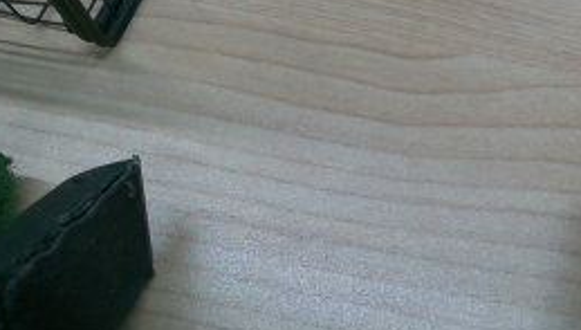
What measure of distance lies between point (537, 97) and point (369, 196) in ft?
0.15

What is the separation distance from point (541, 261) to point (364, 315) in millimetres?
37

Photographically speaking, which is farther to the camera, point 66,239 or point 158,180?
point 158,180

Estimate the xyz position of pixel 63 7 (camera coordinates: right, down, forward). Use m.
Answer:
(-0.048, -0.034, 0.108)

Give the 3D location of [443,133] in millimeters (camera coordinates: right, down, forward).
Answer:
(34, -7, 106)

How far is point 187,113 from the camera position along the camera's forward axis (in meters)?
0.12

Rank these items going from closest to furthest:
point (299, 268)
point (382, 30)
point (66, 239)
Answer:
point (66, 239) → point (299, 268) → point (382, 30)

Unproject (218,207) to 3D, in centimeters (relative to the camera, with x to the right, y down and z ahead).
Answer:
(-1.5, 0.9, 10.5)

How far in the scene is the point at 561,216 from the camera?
0.315 feet

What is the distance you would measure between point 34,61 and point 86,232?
7.5cm

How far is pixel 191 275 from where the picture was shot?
9.9 centimetres

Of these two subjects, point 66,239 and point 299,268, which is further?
point 299,268

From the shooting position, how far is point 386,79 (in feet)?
0.37

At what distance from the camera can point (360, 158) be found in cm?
10.6

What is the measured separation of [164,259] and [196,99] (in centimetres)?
3.7

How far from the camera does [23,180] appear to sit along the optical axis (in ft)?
0.37

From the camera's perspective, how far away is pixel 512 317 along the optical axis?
89mm

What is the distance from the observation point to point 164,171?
0.11m

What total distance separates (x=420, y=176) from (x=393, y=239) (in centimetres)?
1.5

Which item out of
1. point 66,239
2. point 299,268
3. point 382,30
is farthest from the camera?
point 382,30

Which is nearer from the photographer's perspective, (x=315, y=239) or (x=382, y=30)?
(x=315, y=239)

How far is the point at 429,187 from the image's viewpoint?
0.10m
